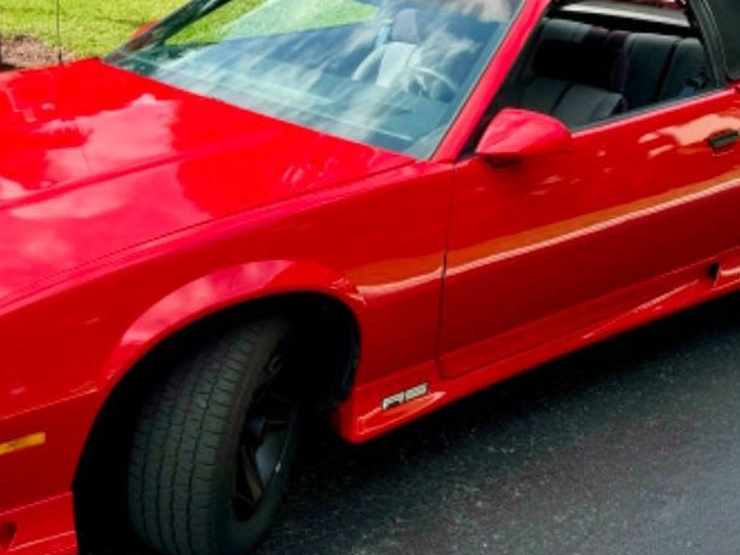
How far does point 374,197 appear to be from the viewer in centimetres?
291

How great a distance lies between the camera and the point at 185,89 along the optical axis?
351cm

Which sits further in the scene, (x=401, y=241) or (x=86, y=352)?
(x=401, y=241)

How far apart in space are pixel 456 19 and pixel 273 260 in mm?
1194

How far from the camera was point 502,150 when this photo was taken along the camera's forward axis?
310 cm

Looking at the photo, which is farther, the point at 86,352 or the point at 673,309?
the point at 673,309

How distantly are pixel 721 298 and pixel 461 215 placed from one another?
1990 millimetres

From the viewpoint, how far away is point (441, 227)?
10.0ft

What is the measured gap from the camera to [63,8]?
9.54 metres

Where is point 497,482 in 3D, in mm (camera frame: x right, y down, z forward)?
(358, 581, 3380)

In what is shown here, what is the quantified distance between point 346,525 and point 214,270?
90 cm

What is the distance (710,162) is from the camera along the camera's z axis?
3878 millimetres

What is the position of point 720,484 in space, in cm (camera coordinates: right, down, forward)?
(101, 59, 348)

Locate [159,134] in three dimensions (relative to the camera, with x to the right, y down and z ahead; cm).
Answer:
(-58, -40, 311)

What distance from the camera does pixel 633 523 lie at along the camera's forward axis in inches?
128

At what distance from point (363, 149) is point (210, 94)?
0.63 metres

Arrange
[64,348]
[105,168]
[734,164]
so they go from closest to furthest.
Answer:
1. [64,348]
2. [105,168]
3. [734,164]

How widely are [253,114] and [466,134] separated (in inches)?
24.4

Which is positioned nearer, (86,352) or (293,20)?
(86,352)

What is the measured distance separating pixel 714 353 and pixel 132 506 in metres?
2.43

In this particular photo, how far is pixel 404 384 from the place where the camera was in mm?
3142

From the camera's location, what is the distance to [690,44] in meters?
4.09

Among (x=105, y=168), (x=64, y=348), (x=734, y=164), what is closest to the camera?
(x=64, y=348)
